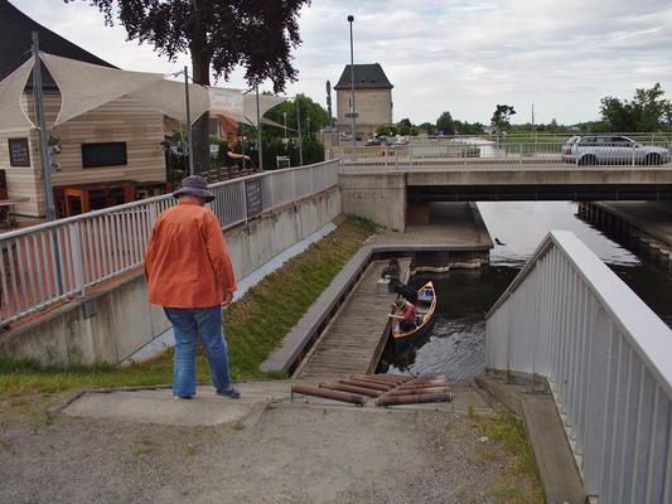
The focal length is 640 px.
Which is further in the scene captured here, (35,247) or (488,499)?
(35,247)

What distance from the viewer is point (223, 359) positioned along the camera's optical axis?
532cm

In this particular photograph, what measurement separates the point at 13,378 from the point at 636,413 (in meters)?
4.99

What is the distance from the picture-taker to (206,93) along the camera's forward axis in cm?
1566

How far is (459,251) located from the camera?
28196 millimetres

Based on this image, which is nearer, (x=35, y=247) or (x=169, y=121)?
(x=35, y=247)

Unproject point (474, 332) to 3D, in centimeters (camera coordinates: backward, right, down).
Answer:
(-2031, 436, 251)

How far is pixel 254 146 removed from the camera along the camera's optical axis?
108 feet

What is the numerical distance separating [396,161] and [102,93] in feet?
68.8

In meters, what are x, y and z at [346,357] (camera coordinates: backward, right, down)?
(-14.39, 0.22, 2.35)

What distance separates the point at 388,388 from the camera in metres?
6.74

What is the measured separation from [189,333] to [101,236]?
12.1 feet

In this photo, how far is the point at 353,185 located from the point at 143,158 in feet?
45.2

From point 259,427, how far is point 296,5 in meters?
19.6

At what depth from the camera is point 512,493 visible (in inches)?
129

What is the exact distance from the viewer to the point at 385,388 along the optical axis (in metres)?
6.67

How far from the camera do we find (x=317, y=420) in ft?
14.9

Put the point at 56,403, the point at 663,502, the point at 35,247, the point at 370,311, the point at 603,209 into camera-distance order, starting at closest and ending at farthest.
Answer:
the point at 663,502 < the point at 56,403 < the point at 35,247 < the point at 370,311 < the point at 603,209

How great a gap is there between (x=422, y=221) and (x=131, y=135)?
64.2 ft

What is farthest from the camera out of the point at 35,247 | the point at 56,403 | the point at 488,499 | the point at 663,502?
the point at 35,247

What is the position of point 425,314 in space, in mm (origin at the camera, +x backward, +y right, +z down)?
(-18800, 2605, 1817)

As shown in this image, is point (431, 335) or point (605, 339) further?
point (431, 335)

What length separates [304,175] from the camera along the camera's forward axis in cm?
2144
